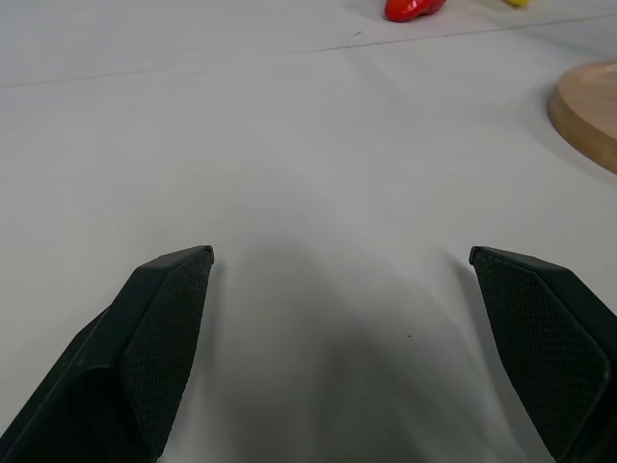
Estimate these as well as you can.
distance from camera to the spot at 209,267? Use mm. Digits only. 96
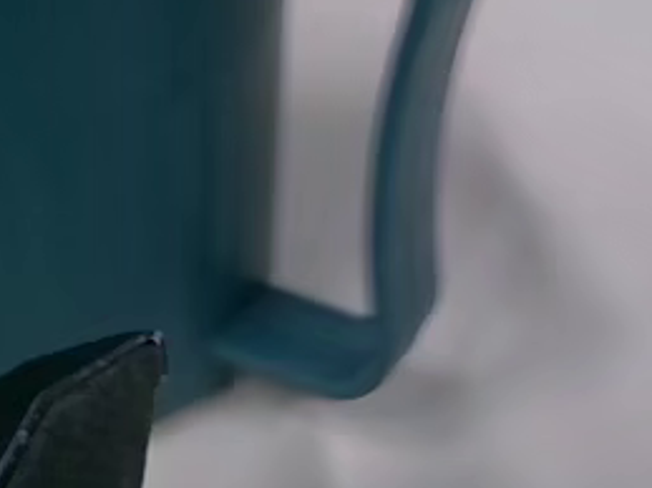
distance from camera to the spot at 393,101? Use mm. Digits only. 120
